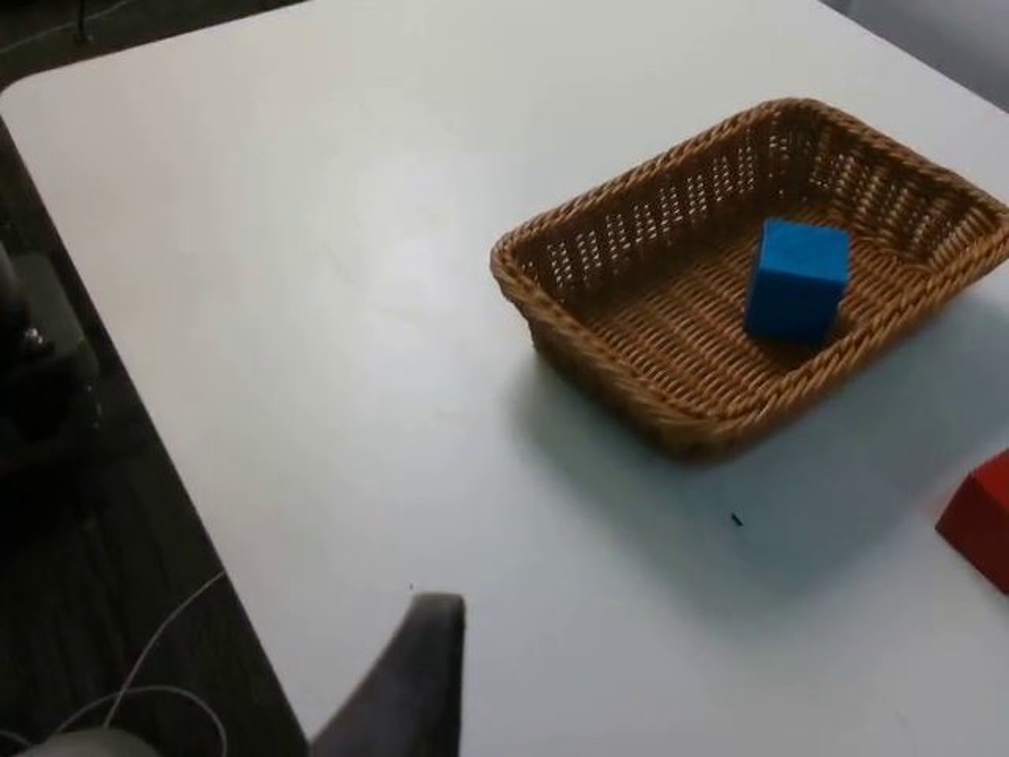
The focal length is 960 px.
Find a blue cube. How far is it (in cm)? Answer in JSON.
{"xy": [800, 272], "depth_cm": 55.9}
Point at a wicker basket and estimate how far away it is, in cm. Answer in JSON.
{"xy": [625, 279], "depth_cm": 63.2}
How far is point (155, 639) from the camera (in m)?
1.346
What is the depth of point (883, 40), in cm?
86.5
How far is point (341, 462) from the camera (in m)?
0.544
